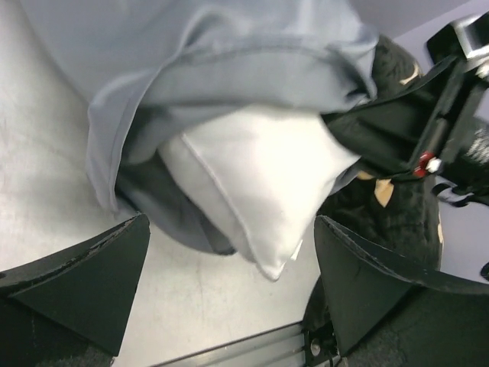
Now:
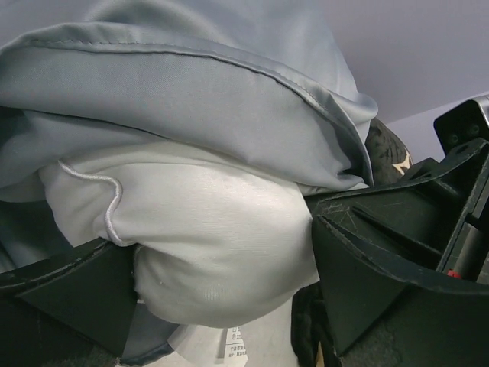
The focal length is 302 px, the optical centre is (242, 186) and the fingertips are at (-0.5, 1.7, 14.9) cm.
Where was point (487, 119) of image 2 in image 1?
[459, 39]
